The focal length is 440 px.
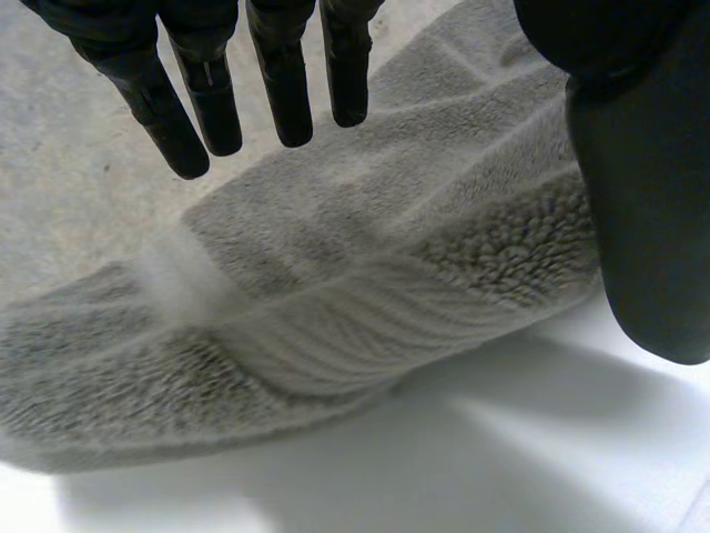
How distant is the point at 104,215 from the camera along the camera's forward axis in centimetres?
49.6

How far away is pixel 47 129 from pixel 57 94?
37mm

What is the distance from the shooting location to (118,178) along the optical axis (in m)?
0.495

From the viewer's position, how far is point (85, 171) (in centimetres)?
47.8

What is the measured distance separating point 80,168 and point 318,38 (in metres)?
0.342

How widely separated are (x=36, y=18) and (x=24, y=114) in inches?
3.74

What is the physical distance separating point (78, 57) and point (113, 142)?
0.089m

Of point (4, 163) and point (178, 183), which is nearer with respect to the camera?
point (4, 163)

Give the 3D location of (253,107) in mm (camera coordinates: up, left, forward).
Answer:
(210, 132, 558)

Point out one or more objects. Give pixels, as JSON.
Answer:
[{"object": "towel", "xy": [388, 279]}]

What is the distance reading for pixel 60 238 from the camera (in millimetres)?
478

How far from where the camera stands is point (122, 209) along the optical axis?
50.4 cm

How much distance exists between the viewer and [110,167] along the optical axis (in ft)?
1.603

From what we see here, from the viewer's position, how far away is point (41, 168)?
457mm

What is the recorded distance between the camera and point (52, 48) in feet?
1.453

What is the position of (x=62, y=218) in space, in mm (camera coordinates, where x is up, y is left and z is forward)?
(57, 323, 475)
